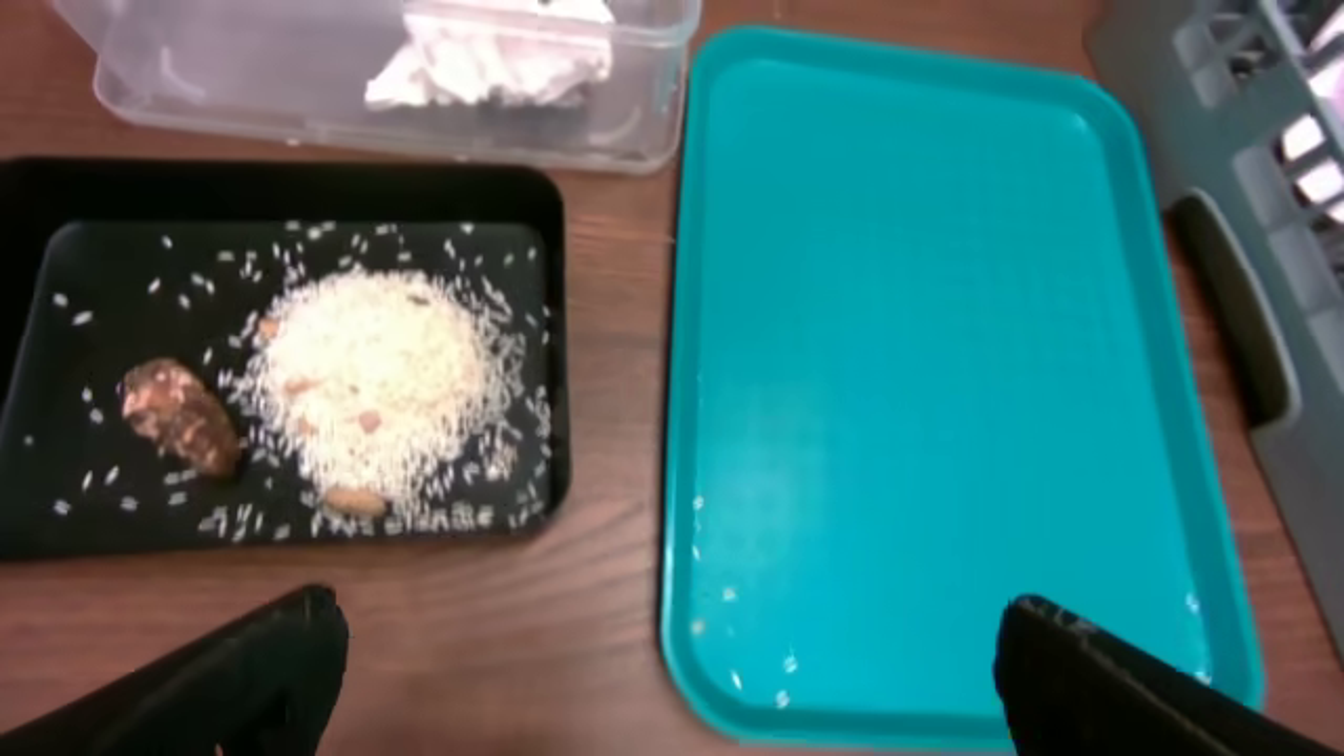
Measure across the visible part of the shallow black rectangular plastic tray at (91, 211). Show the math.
Actual size ≈ 17.9 cm
Edges: (285, 164), (285, 540)
Apparent size = 540 - 164 = 376 px
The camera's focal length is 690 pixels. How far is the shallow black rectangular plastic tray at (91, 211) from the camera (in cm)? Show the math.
Distance = focal length * actual size / apparent size = 690 * 17.9 / 376 = 32.8 cm
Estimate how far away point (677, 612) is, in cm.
31.3
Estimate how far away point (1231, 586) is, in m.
0.35
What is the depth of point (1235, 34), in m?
0.40
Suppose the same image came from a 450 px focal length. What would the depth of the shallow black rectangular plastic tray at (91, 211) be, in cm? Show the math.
Distance = focal length * actual size / apparent size = 450 * 17.9 / 376 = 21.4 cm
